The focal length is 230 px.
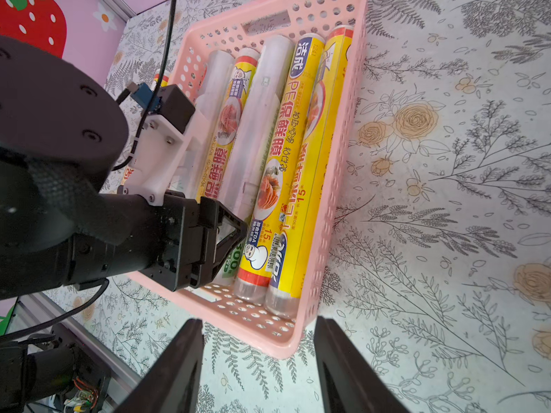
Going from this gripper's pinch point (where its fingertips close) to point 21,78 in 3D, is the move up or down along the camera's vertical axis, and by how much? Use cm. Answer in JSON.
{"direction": "up", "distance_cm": 9.0}

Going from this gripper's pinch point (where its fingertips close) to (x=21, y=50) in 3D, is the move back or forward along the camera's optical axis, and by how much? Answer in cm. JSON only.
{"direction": "back", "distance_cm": 2.0}

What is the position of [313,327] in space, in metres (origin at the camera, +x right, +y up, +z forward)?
(0.039, -0.119, 0.250)

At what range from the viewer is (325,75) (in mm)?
268

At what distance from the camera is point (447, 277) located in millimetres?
218

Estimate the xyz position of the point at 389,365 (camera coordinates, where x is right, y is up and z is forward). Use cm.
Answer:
(10.1, -13.3, 21.9)

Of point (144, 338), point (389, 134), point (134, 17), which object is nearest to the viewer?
point (389, 134)

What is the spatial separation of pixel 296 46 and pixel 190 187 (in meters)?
0.222

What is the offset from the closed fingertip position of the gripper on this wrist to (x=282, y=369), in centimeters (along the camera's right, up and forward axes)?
(1.4, -11.4, 15.8)

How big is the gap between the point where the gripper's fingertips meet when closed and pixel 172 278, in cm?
10.1

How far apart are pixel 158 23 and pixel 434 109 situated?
2.093 ft

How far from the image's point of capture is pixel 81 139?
82 mm

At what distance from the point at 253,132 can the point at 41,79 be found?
224 mm

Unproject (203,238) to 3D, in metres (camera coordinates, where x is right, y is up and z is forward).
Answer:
(-0.059, -0.024, 0.185)

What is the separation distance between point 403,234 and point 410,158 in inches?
2.97

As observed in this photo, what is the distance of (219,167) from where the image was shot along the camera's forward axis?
0.309 meters

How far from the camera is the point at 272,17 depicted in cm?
28.2

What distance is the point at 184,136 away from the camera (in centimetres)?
18.8

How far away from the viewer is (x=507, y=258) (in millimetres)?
206

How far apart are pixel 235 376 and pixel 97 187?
0.855ft

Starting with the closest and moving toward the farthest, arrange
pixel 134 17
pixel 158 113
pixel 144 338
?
pixel 158 113 → pixel 144 338 → pixel 134 17

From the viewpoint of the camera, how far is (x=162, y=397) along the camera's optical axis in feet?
0.191

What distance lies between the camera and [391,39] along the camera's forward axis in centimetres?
29.2

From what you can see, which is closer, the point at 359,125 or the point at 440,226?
the point at 440,226

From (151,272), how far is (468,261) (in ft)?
0.879

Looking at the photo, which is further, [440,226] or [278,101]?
[278,101]

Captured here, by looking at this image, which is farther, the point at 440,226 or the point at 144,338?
the point at 144,338
